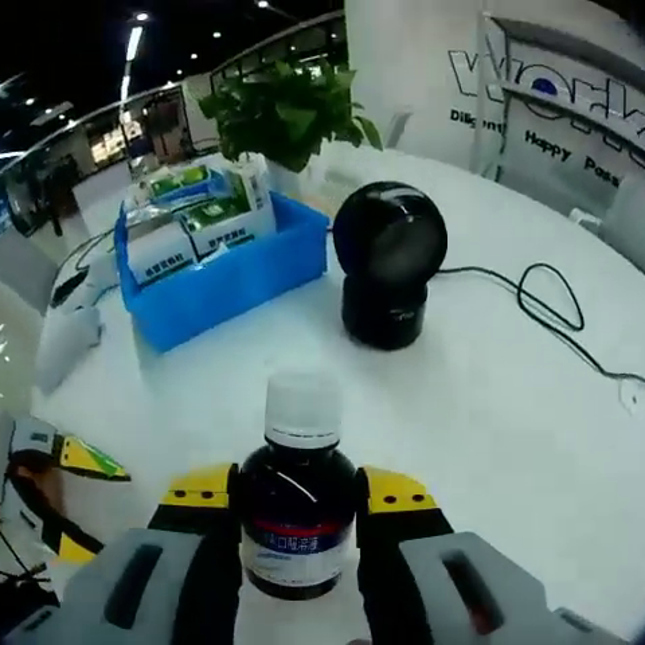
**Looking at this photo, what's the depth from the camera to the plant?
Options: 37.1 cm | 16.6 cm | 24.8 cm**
37.1 cm

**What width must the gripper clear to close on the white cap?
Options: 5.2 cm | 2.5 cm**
2.5 cm

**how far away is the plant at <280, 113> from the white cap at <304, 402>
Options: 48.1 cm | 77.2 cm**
48.1 cm

